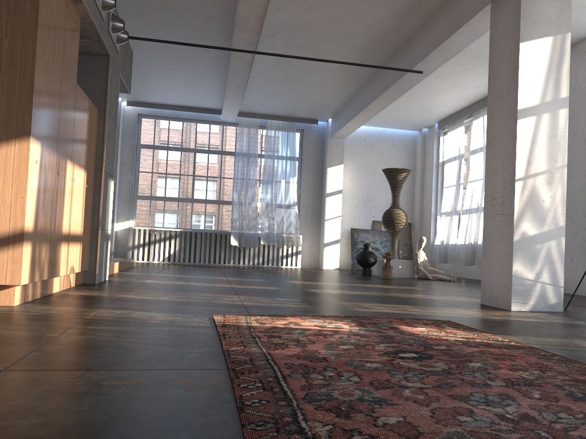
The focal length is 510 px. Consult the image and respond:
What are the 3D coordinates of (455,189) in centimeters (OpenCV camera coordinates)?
(341, -99, 1222)

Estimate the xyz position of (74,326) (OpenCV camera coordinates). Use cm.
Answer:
(-142, 57, 300)

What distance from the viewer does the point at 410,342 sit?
2894 millimetres

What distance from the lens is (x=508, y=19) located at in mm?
5330

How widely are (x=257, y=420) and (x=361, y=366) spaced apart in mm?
827

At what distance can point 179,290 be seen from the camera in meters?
5.55

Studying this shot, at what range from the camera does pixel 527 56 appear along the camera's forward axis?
5124 mm

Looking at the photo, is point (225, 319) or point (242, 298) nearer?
point (225, 319)

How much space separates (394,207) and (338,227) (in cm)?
284

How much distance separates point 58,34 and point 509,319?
14.8ft

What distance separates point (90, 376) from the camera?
75.8 inches

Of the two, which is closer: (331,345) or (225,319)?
(331,345)

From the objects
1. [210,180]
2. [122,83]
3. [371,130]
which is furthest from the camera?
[371,130]

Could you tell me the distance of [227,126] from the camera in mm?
13286

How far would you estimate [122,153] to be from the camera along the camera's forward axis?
12.7 m

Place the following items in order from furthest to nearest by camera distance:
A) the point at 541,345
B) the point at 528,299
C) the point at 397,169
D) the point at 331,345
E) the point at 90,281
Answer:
1. the point at 397,169
2. the point at 90,281
3. the point at 528,299
4. the point at 541,345
5. the point at 331,345

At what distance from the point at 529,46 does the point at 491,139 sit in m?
0.99

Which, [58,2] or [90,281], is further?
[90,281]

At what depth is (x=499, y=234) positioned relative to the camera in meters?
5.28

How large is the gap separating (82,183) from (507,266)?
452cm

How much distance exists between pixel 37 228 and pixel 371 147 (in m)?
11.0

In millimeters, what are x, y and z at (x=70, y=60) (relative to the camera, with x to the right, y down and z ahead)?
(-2267, -1578, 4707)

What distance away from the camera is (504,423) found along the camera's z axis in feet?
5.19
